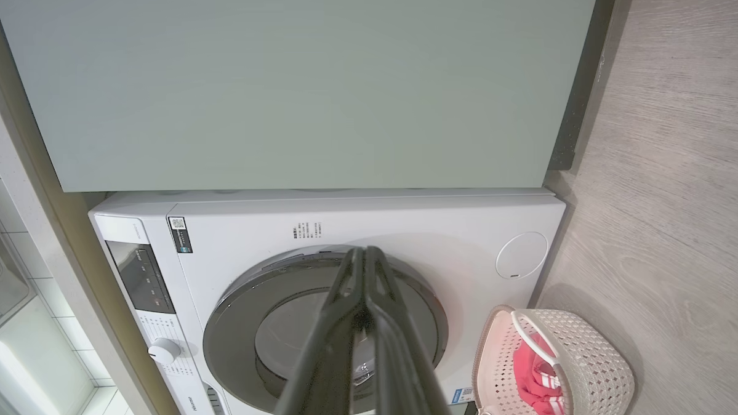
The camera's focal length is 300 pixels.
the basket at (585, 356) z distance from camera:
46.1 centimeters.
the point at (79, 16) z-depth:
37.3 centimeters.
depth of the point at (271, 151):
47.7 centimeters.
measured depth of the point at (680, 128):
42.2 centimeters.
the point at (271, 151) → the basket at (585, 356) length:
59.7 centimeters.
Euclidean the point at (191, 105)–the point at (680, 128):
69.3 centimeters.
